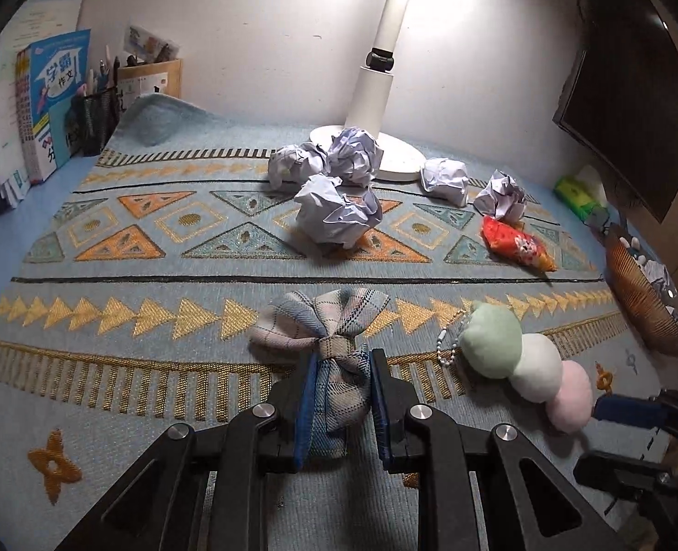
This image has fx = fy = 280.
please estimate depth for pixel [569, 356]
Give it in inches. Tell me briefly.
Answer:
It's roughly 6.7 inches from the lens.
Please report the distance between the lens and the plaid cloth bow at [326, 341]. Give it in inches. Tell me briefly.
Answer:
Around 4.6 inches.
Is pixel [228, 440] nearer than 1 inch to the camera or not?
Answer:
Nope.
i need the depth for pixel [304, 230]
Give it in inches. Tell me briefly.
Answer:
It's about 8.2 inches away.
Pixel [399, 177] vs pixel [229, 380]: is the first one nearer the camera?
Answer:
Nope.
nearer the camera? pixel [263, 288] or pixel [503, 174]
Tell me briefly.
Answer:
It's pixel [263, 288].
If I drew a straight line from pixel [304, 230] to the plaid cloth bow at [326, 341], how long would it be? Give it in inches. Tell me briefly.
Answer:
Estimated: 4.4 inches.
